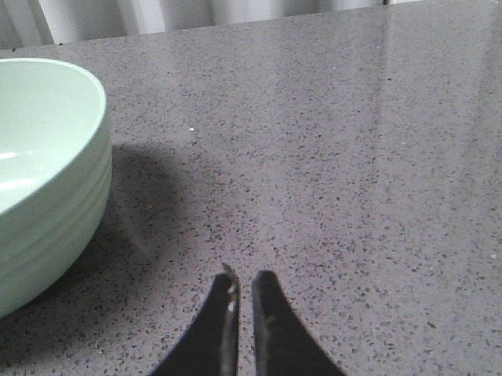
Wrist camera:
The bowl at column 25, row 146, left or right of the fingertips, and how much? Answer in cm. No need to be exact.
Left by 15 centimetres

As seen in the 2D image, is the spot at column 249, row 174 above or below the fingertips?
Above

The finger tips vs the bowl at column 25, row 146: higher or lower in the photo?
Lower

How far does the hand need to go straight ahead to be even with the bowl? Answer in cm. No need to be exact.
23 centimetres

